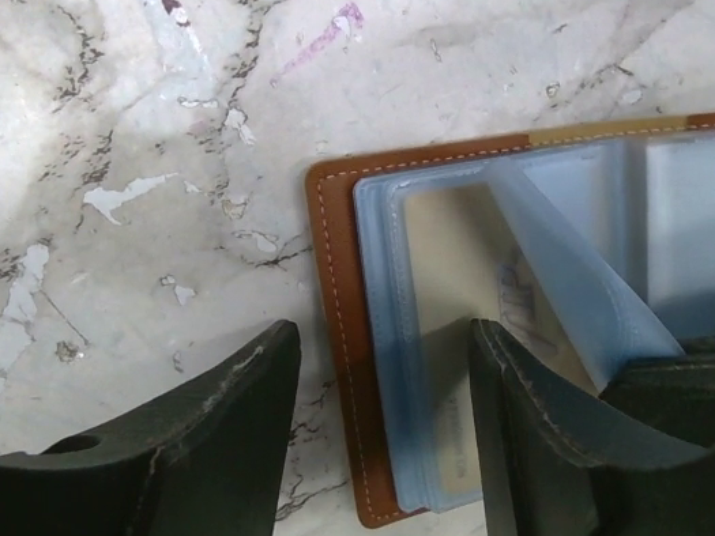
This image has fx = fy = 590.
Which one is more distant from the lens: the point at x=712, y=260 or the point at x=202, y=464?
the point at x=712, y=260

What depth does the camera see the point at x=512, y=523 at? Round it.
4 in

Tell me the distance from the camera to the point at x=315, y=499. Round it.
7 in

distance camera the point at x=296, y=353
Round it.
6 in

